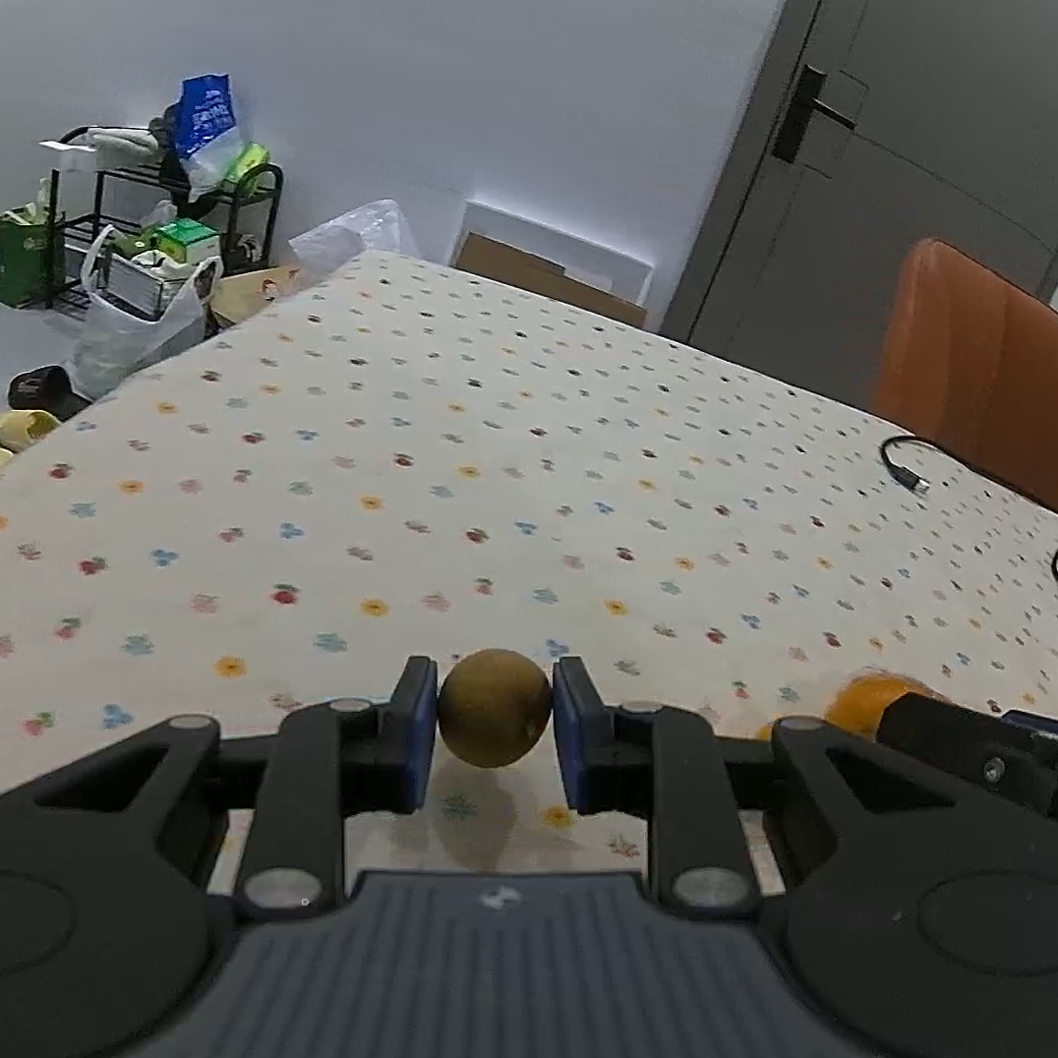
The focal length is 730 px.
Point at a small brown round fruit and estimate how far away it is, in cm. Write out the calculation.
Position in the image: (493, 712)
Edges: (494, 649), (494, 767)
Apparent size = 767 − 649 = 118 px
Real size ≈ 2.4 cm
Distance = focal length × real size / apparent size = 730 × 2.4 / 118 = 14.8 cm
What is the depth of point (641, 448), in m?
0.347
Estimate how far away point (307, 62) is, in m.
1.513
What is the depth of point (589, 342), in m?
0.449
